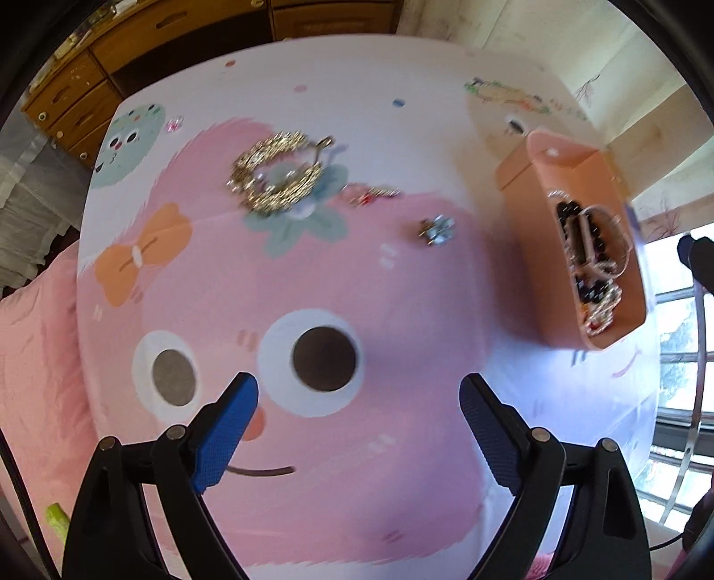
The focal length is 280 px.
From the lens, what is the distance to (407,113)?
0.195 m

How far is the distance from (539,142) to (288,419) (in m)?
0.288

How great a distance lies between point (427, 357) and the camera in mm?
173

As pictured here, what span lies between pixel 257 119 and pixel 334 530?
336 millimetres

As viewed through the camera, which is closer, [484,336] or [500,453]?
[500,453]

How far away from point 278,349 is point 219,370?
0.147ft

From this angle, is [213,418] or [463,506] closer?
[213,418]

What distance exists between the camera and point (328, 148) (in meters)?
0.185

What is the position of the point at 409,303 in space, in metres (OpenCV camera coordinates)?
(0.035, 0.001, 0.176)

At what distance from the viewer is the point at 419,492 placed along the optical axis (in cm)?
16.2

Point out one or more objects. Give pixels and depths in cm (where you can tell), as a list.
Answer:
- pink bedspread [36, 357]
- gold chain necklace [275, 171]
- small red clip [373, 195]: 18.3 cm
- silver flower brooch [437, 229]: 16.9 cm
- pink tray [536, 250]: 16.8 cm

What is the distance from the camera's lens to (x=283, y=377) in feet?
0.544

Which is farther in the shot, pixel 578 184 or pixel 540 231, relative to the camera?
pixel 578 184

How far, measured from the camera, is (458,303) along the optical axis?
0.585ft

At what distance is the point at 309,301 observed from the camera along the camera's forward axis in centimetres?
17.2

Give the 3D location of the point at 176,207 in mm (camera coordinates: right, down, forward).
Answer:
(-140, -74, 172)

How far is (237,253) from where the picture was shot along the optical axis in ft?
0.565

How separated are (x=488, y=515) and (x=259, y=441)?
0.199 meters
